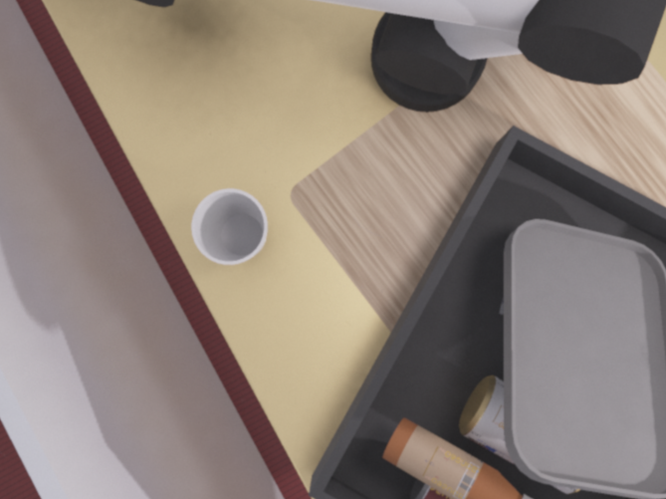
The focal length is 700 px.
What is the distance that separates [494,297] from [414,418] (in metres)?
0.151

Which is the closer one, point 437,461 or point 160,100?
point 437,461

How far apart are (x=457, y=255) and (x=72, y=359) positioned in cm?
43.2

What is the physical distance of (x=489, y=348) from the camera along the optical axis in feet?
2.388

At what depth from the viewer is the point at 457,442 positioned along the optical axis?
2.367 ft

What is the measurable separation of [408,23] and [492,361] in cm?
34.7

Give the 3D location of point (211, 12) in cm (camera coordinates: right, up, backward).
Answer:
(-13.2, 25.7, -76.0)

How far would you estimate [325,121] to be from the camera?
0.750 m

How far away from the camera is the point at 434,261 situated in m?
0.695

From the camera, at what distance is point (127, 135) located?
2.468ft

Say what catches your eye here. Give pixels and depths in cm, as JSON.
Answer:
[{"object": "cup", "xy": [229, 226], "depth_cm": 74.0}, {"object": "tray", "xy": [591, 364], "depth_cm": 63.1}, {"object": "bottle", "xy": [458, 475], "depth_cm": 63.0}]

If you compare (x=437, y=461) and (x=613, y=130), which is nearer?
(x=437, y=461)

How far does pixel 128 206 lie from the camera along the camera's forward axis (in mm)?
1408

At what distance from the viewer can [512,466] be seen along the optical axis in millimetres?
719

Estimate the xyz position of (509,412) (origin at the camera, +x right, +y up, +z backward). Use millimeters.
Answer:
(147, -136, -582)

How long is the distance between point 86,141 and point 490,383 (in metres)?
1.002

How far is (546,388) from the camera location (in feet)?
1.994
